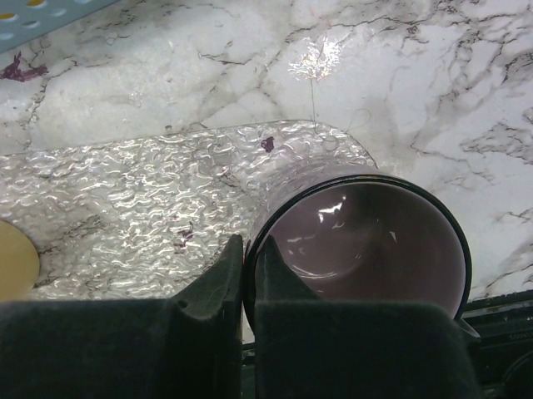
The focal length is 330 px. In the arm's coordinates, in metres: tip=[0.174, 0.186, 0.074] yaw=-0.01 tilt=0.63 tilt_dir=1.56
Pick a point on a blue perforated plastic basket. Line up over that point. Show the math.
Blue perforated plastic basket: at (27, 20)
Going straight down, the gripper lands at: (260, 209)
Gap right in the image ≈ -0.108 m
Gap up in the image ≈ 0.105 m
Image right, in the arm's axes = (cos(yaw), sin(yaw)) = (cos(-0.01), sin(-0.01)) = (1.000, -0.010)
Image up, in the arm's axes = (-sin(yaw), cos(yaw)) = (0.010, 1.000)
Move = gap right · image right + gap up · image up = -0.108 · (1.000, -0.010) + 0.105 · (0.010, 1.000) = (-0.107, 0.106) m
Target = tip + move = (0.174, 0.186) + (-0.107, 0.106) = (0.067, 0.292) m
Length of the move = √((-0.107)² + 0.106²) = 0.151 m
Lined up before moving (within 0.02 m)? 0.151 ≥ 0.02, so no
